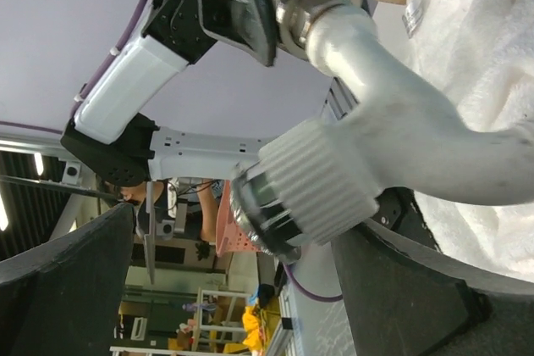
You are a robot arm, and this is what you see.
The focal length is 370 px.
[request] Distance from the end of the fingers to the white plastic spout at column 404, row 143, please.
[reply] 7.3 cm
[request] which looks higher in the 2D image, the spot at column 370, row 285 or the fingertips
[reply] the fingertips
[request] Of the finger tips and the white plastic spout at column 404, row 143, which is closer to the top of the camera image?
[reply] the white plastic spout at column 404, row 143
